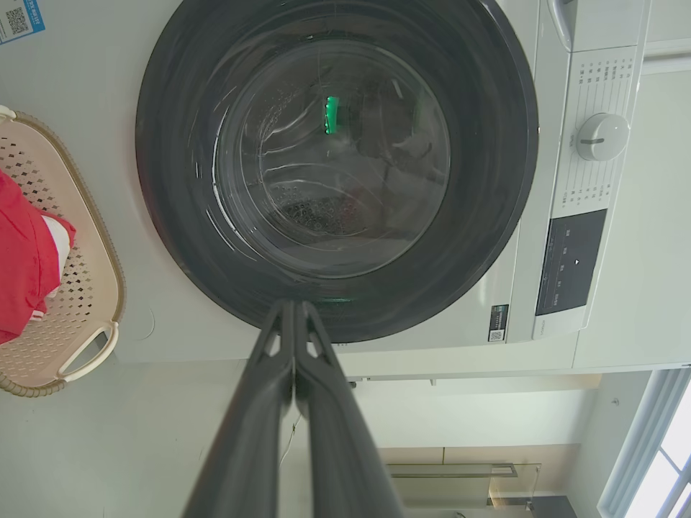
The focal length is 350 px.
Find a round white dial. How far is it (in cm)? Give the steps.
Position in the image: (602, 136)
Opposite edges: (577, 134), (627, 140)
Size in pixels = sqrt((627 - 577)^2 + (140 - 134)^2) = 50 px
True size: about 5.2 cm
Distance = focal length * true size / size in pixels = 350 * 5.2 / 50 = 36.4 cm
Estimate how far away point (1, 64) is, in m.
0.41
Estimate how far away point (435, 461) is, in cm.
357.5
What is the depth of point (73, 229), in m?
0.44
